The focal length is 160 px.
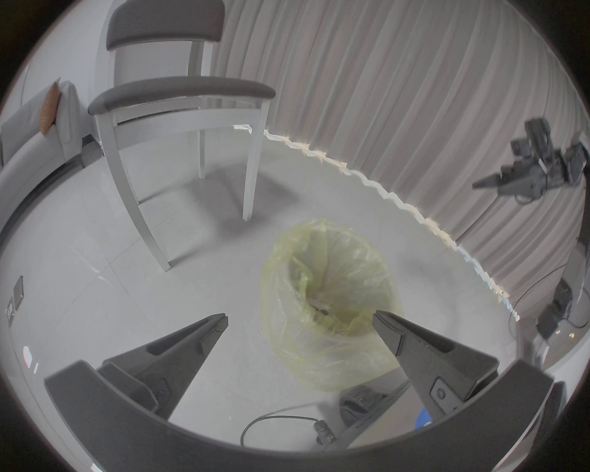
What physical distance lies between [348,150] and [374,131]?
0.852 feet

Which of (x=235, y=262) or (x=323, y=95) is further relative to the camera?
(x=323, y=95)

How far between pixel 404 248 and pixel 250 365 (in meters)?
0.933

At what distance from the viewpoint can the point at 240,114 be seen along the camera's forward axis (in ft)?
0.962

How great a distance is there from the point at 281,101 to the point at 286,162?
2.180 ft

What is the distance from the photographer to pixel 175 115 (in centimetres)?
18.9

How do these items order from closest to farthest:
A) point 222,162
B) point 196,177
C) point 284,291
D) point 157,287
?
point 284,291
point 157,287
point 196,177
point 222,162

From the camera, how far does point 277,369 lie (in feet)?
1.061

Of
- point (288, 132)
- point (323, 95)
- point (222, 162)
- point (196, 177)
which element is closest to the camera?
point (196, 177)

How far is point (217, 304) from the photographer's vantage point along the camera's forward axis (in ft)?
1.271

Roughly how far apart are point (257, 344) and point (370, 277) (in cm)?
31.6

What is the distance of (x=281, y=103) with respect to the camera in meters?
1.142

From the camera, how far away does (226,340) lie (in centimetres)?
33.6

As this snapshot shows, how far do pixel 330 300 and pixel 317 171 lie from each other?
0.977 m

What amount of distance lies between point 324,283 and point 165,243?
0.521m

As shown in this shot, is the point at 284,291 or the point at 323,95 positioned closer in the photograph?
the point at 284,291

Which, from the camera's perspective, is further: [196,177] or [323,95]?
[323,95]

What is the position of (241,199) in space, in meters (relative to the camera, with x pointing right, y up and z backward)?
(-0.239, 0.167, -0.677)

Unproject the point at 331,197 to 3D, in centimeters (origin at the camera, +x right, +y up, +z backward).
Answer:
(21.1, 23.1, -90.7)

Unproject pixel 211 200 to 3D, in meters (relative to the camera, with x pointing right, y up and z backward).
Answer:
(-0.359, 0.155, -0.621)

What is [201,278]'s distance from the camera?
1.359 ft

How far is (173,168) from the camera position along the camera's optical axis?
27.25 inches

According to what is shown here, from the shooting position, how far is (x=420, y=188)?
1065 mm
